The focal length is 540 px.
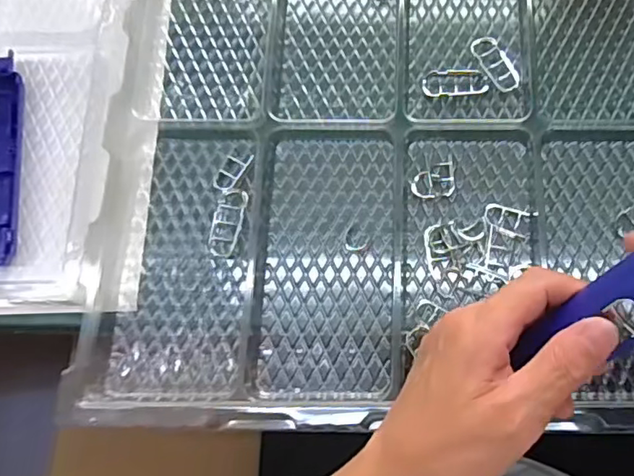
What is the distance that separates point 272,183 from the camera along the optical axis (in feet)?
1.403

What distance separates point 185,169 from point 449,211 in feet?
0.685

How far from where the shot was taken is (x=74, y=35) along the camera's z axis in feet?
1.615

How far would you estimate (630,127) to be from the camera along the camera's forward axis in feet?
1.251

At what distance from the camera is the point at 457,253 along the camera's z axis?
1.280 feet

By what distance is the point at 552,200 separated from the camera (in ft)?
1.269

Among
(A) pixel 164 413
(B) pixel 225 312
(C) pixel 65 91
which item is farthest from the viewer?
(C) pixel 65 91

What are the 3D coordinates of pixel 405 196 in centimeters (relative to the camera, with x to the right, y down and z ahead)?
(6.9, -3.3, 40.5)

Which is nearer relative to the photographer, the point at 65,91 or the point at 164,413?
the point at 164,413

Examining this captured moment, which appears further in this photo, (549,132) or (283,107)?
(283,107)

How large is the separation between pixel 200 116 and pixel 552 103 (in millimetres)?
286

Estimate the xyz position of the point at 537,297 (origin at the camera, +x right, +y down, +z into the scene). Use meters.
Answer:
(0.114, 0.031, 0.264)

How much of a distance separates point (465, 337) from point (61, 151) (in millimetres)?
366

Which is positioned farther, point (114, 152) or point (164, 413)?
point (114, 152)

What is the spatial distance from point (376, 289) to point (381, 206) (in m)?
0.063

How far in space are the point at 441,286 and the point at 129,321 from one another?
22.7 centimetres

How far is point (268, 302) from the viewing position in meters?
0.414

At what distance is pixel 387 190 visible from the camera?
0.412 m

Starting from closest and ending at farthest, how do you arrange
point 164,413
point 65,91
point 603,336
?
point 603,336 → point 164,413 → point 65,91

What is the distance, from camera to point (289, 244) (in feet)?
1.379

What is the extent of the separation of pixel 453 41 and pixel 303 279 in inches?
9.09

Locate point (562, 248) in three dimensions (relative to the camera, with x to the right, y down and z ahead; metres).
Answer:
(0.185, 0.008, 0.379)

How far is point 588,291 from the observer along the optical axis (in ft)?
0.849
